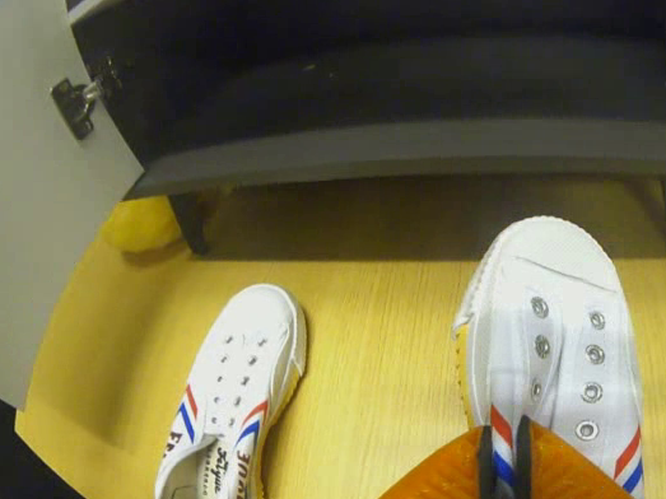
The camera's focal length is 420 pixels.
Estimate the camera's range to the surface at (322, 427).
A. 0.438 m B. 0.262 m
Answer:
B.
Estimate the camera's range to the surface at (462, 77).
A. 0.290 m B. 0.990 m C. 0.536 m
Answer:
A.
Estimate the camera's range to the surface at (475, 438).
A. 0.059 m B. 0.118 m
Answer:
B.
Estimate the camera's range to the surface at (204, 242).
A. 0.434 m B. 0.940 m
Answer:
A.
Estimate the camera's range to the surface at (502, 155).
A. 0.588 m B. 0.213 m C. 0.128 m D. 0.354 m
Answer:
B.
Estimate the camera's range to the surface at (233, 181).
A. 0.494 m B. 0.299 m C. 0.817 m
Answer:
B.
